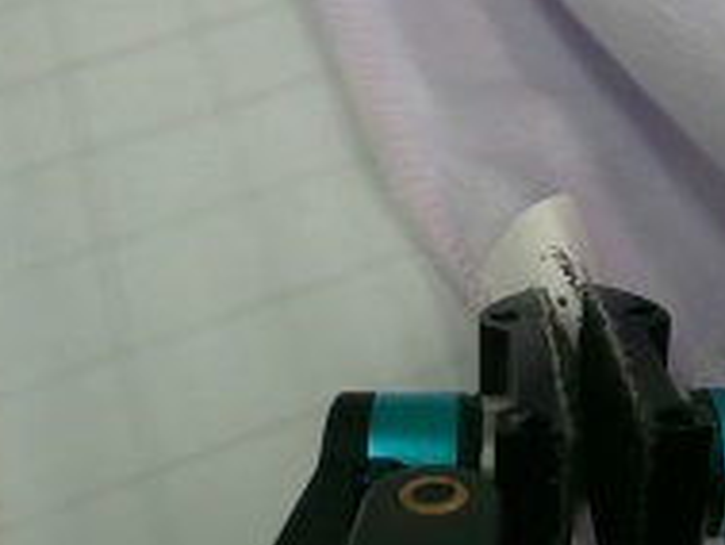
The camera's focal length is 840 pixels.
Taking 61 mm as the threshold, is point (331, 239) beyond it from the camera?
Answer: Yes.
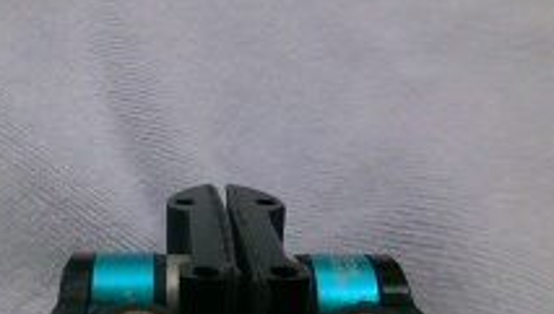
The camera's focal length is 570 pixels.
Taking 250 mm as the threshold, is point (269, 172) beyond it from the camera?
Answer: No.
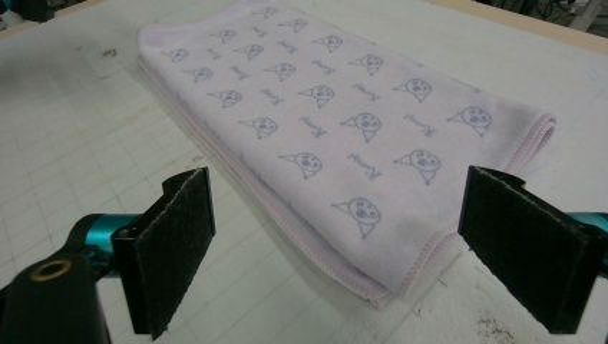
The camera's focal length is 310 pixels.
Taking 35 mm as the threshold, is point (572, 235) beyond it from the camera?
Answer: Yes.
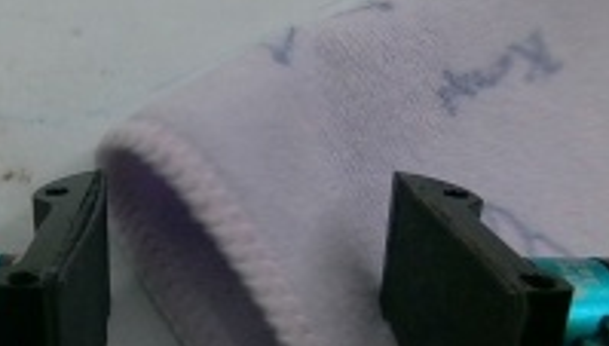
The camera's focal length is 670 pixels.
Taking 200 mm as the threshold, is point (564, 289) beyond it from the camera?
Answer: No.
